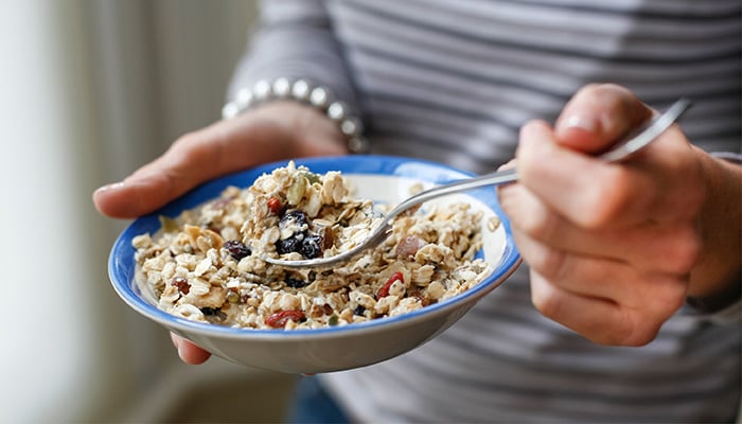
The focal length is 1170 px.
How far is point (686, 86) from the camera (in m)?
0.60
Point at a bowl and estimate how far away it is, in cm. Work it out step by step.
Pixel: (340, 336)
Endpoints: (124, 301), (515, 247)
Apparent size = sqrt((515 - 124)**2 + (301 - 247)**2) = 395 px
Real size ~ 14.8 cm
Depth = focal length * real size / apparent size = 1170 * 14.8 / 395 = 43.8 cm
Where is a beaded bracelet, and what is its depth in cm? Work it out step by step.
Pixel: (303, 98)
Endpoints: (241, 89), (360, 123)
Apparent size = sqrt((360 - 241)**2 + (123 - 89)**2) = 124 px
Real size ~ 7.0 cm
Depth = focal length * real size / apparent size = 1170 * 7.0 / 124 = 66.0 cm
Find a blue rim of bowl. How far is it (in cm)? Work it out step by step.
Pixel: (315, 164)
Endpoints: (108, 266), (506, 218)
Apparent size = sqrt((506 - 108)**2 + (266 - 218)**2) = 401 px
Real size ~ 17.9 cm
Depth = focal length * real size / apparent size = 1170 * 17.9 / 401 = 52.2 cm
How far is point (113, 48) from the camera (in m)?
0.82
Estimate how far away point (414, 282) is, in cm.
47.4
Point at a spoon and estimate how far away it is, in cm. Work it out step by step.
Pixel: (482, 181)
Endpoints: (266, 261), (689, 105)
Apparent size = sqrt((689 - 266)**2 + (261 - 105)**2) = 451 px
Real size ~ 15.4 cm
Depth = focal length * real size / apparent size = 1170 * 15.4 / 451 = 40.0 cm
